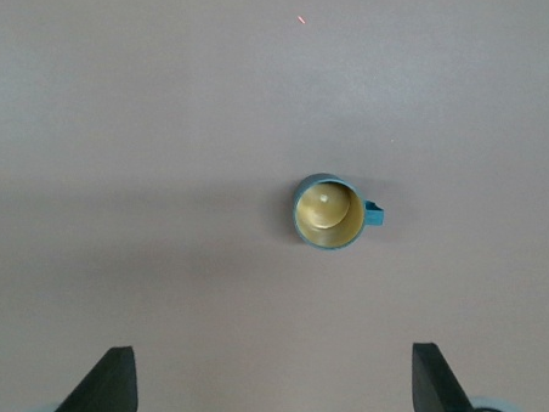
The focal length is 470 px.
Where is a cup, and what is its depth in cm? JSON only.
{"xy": [330, 213], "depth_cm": 62.1}
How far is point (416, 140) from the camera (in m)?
0.61
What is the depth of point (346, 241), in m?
0.56
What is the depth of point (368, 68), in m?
0.60
